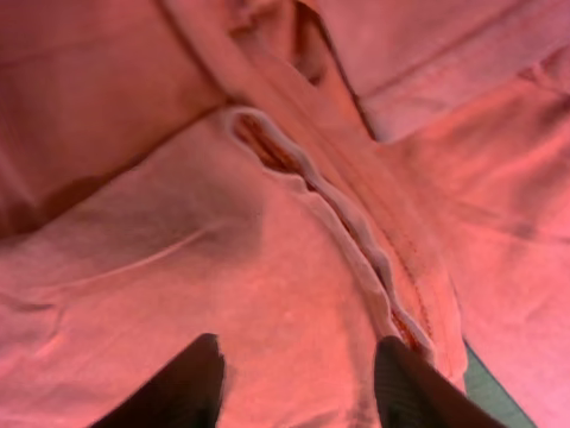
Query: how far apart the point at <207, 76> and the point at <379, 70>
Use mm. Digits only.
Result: 59
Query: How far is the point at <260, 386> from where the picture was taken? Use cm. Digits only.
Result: 16.8
